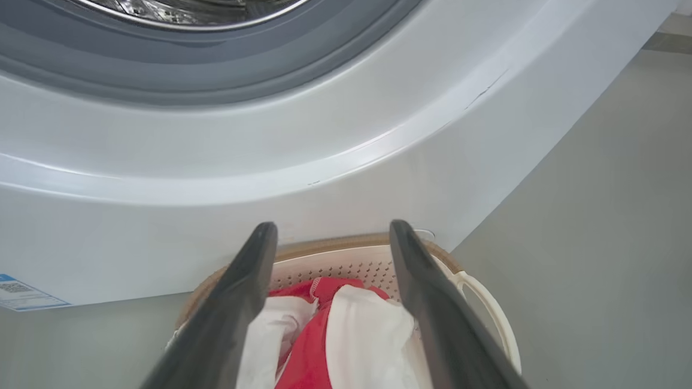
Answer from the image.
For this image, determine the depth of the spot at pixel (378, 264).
The spot at pixel (378, 264) is at a depth of 32.5 centimeters.
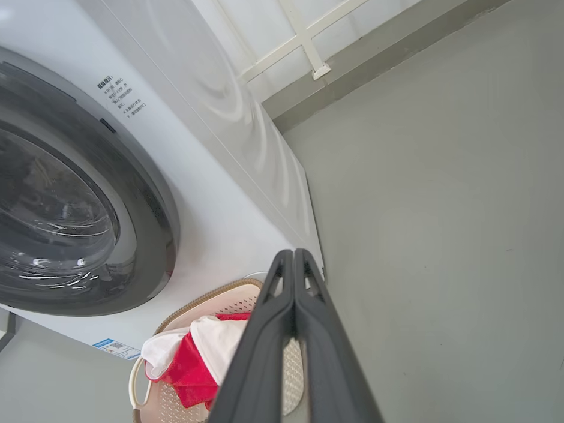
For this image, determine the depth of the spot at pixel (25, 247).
The spot at pixel (25, 247) is at a depth of 52.1 centimeters.
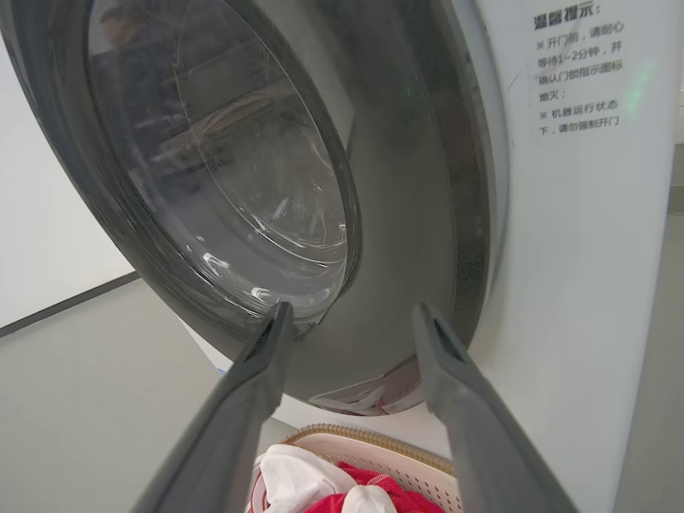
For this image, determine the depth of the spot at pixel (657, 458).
The spot at pixel (657, 458) is at a depth of 37.1 centimeters.
